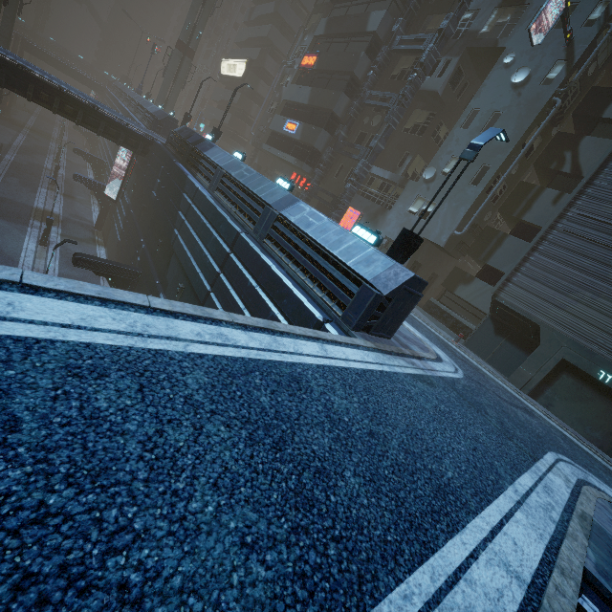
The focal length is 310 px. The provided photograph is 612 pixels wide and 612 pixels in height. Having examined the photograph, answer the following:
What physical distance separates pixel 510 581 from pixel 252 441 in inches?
123

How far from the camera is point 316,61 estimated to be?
27.8 meters

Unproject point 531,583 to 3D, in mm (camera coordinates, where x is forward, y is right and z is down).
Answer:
(3398, 2501, 3085)

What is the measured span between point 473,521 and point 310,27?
4357 centimetres

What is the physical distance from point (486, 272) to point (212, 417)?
802 inches

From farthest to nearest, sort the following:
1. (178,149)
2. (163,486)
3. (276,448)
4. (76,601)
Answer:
(178,149) → (276,448) → (163,486) → (76,601)

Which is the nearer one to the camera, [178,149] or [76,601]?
[76,601]

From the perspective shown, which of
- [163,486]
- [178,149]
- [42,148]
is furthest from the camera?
[42,148]

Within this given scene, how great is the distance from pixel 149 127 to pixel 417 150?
82.5ft

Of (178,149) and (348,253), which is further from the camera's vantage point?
(178,149)

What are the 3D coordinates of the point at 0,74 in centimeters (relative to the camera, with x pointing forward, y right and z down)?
(1878, -1875, -1423)

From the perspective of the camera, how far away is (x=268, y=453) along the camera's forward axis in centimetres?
293

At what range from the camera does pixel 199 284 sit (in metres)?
13.6

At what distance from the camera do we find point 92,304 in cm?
346

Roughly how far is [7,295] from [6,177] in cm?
4312

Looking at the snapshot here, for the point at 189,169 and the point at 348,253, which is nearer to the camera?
the point at 348,253

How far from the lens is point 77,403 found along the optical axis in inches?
92.7

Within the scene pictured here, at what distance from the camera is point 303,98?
2811 centimetres

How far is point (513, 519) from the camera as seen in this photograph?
14.0 feet

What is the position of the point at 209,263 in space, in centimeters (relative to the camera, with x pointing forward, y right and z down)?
(1329, -417, -185)

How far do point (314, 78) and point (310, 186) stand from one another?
10.8 meters

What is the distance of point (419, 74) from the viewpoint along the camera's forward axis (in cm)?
2119

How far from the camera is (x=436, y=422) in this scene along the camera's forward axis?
5.76m
